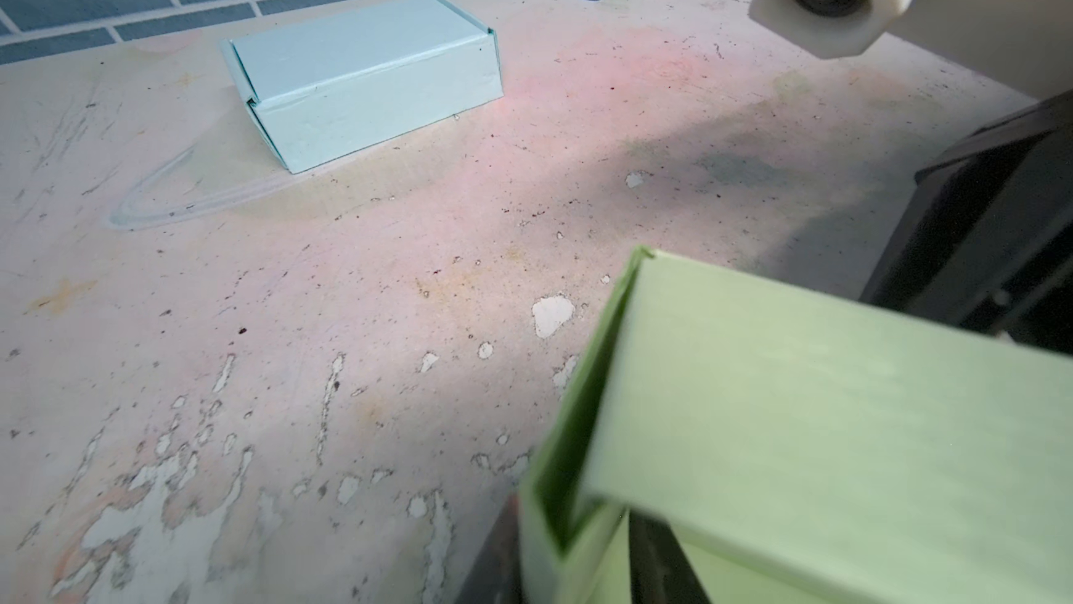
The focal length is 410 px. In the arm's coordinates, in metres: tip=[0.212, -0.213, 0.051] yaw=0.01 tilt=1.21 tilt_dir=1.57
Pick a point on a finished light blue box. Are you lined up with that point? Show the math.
Finished light blue box: pixel (342, 81)
Where the gripper would land if it went straight down: (568, 557)
Error right in the picture ≈ -0.134 m
Error up in the picture ≈ 0.217 m
Picture right, in the arm's axes = (cos(yaw), sin(yaw)) = (cos(0.01), sin(0.01)) = (1.000, 0.010)
Picture up, in the arm's axes = (-sin(yaw), cos(yaw)) = (-0.010, 1.000)
Move = error right × picture right + error up × picture up = -0.134 × (1.000, 0.010) + 0.217 × (-0.010, 1.000) = (-0.136, 0.216) m
Target = tip + move = (0.212, -0.213) + (-0.136, 0.216) = (0.076, 0.003) m
Distance to move = √((-0.136)² + 0.216²) = 0.255 m
Lined up (within 0.02 m)? 0.255 ≥ 0.02, so no
